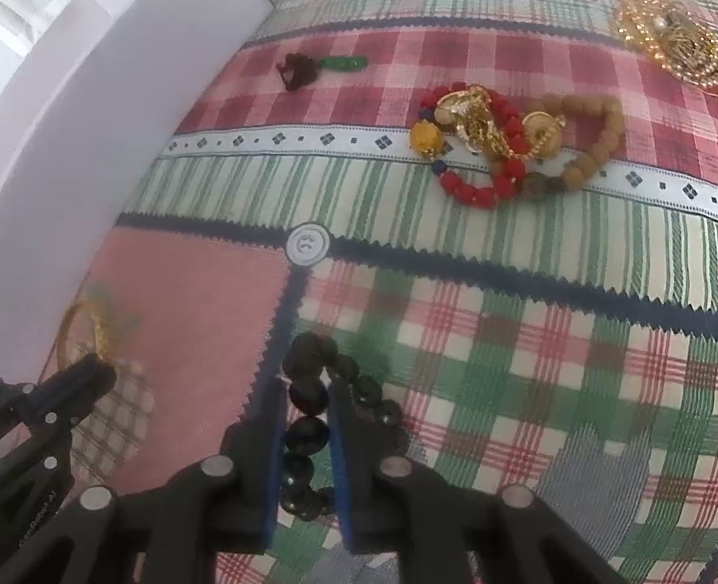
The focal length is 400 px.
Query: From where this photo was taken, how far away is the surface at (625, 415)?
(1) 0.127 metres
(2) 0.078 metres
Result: 1
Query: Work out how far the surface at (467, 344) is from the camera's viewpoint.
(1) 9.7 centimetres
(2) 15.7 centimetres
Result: 2
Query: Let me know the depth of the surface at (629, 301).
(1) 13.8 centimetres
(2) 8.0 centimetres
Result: 1
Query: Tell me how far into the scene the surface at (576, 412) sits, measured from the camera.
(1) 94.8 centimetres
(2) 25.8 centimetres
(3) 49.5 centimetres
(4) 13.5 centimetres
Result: 4
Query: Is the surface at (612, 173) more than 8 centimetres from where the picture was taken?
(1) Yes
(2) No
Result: 1
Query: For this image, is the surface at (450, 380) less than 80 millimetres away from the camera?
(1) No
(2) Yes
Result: 1
